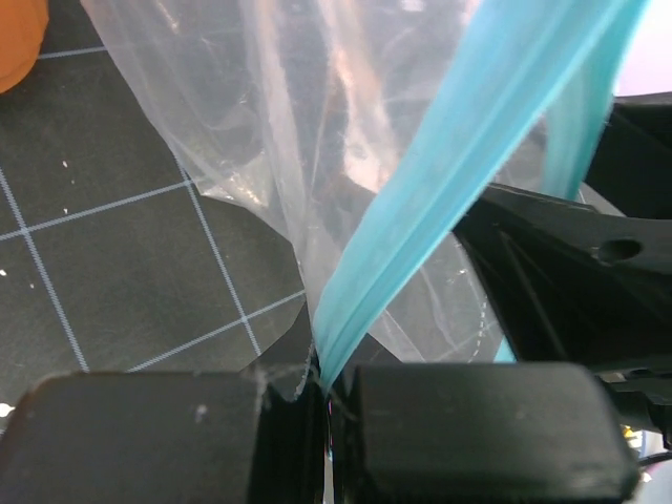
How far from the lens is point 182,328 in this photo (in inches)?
11.19

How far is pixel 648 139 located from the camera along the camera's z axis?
142 mm

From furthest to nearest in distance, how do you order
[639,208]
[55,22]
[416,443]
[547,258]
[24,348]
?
[55,22] → [24,348] → [639,208] → [547,258] → [416,443]

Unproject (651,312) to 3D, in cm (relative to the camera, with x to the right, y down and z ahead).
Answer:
(7.5, 1.4, 9.7)

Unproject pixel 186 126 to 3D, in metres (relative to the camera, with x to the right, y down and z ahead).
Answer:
(-0.111, -0.094, 0.301)

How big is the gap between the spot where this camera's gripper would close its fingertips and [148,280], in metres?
0.18

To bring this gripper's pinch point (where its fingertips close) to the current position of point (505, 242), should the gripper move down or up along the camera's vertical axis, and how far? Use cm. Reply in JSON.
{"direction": "up", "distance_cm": 2.2}

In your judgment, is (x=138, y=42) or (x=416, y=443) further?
(x=138, y=42)

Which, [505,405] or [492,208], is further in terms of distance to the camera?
[492,208]

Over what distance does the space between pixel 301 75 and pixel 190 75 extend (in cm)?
8.6

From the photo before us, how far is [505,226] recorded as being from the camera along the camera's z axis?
127 mm

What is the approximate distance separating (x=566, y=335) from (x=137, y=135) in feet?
0.95

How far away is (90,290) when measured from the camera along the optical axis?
0.26 meters

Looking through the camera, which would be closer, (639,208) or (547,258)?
(547,258)

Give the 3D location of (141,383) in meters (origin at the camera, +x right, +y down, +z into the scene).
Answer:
(-0.016, 0.011, 0.033)

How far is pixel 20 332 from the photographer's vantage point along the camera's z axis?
0.25m

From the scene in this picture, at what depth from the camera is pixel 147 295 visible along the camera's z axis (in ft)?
0.91

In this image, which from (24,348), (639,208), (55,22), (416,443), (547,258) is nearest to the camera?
(416,443)

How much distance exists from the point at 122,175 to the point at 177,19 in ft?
0.41

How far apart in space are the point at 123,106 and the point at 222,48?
0.286 ft

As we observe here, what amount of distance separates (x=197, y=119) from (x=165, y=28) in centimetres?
7.0

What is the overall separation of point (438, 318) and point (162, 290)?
22.2 centimetres

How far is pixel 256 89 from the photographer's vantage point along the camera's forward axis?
321 mm

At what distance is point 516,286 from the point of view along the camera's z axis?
132 millimetres

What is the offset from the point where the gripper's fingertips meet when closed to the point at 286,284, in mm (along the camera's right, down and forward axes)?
(-36, 5, 170)

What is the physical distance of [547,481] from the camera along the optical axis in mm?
29

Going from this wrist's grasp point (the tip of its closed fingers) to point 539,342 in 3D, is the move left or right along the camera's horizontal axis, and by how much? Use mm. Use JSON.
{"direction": "right", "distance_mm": 67}
